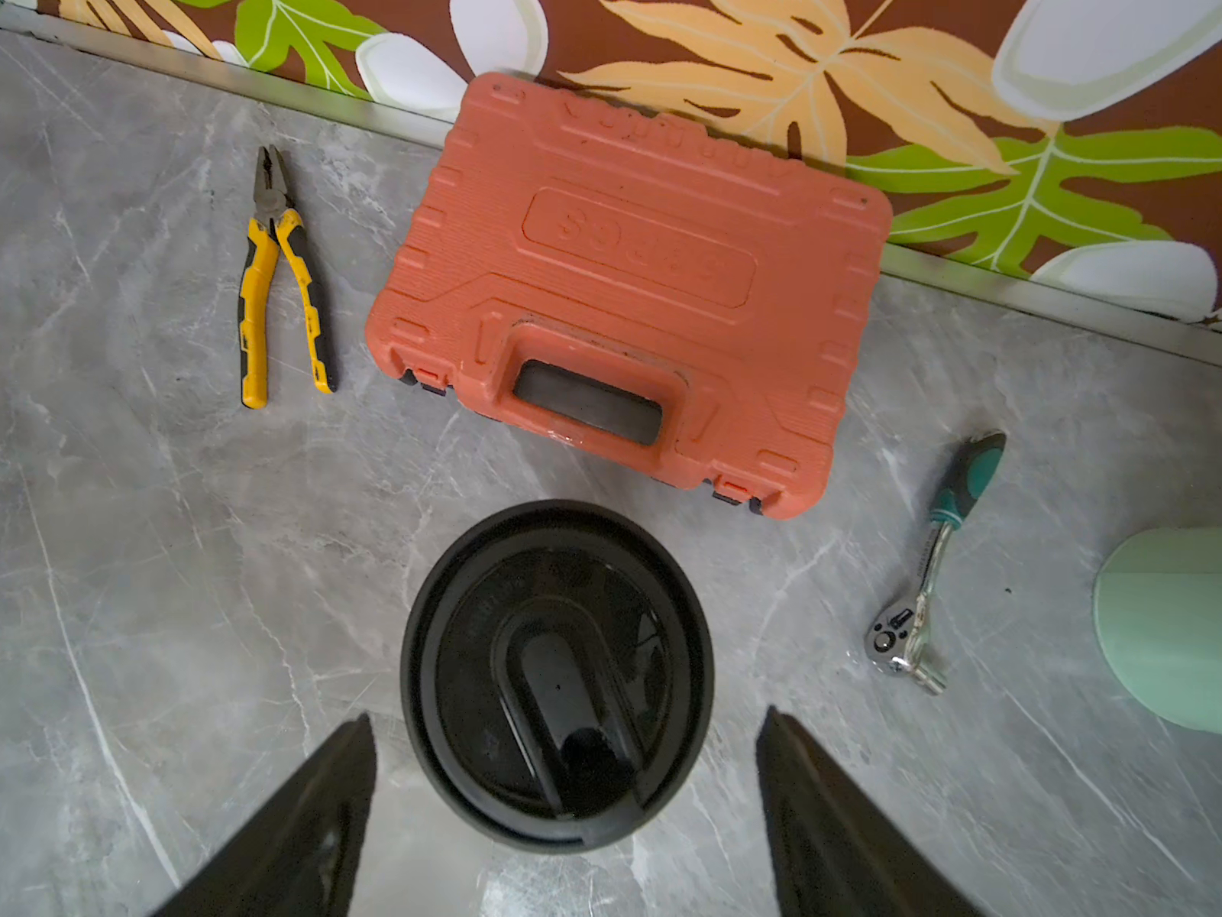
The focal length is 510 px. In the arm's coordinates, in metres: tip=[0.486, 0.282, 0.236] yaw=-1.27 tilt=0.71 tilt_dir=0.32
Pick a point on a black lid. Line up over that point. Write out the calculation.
Black lid: at (554, 666)
Spot straight below the gripper: (560, 708)
Offset right in the picture ≈ -0.001 m
Offset up in the picture ≈ 0.009 m
Picture right, in the arm's axes = (cos(yaw), sin(yaw)) = (cos(-1.27), sin(-1.27)) = (0.296, -0.955)
Picture up, in the arm's axes = (-sin(yaw), cos(yaw)) = (0.955, 0.296)
Move = offset right * picture right + offset up * picture up = -0.001 * (0.296, -0.955) + 0.009 * (0.955, 0.296) = (0.008, 0.004) m
New position = tip + move = (0.486, 0.282) + (0.008, 0.004) = (0.494, 0.286) m
Length of the move = sqrt(0.008^2 + 0.004^2) = 0.009 m
Already lined up (within 0.02 m)? 0.009 < 0.02, so yes
